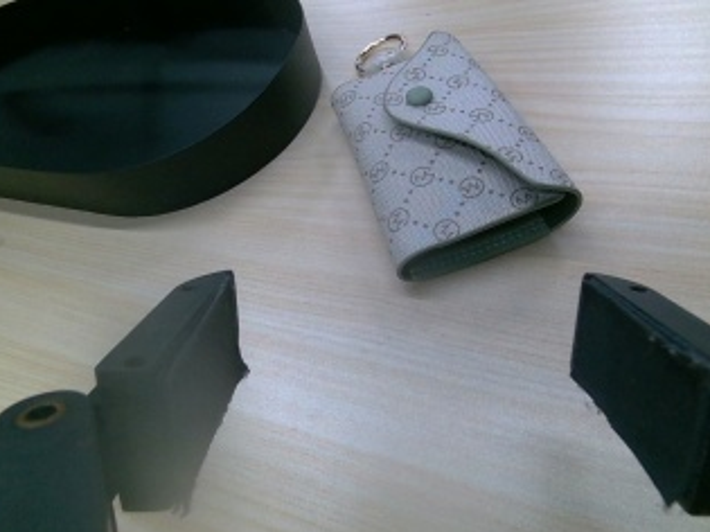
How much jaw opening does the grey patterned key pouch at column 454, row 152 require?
around 5.9 centimetres

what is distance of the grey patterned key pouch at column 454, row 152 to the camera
around 17.5 centimetres

